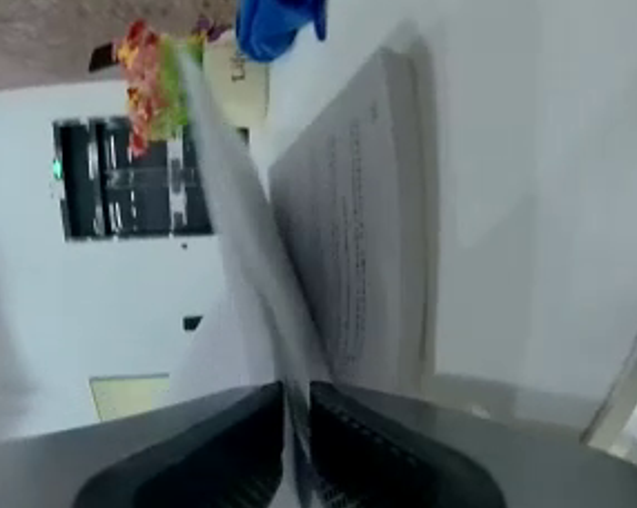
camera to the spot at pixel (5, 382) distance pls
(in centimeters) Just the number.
467.7
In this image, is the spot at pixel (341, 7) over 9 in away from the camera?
nope
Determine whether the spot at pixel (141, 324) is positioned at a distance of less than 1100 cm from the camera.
yep
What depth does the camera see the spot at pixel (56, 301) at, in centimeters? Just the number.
467.6
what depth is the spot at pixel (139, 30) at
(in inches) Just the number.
12.5
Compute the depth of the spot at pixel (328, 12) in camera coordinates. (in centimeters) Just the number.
16.8
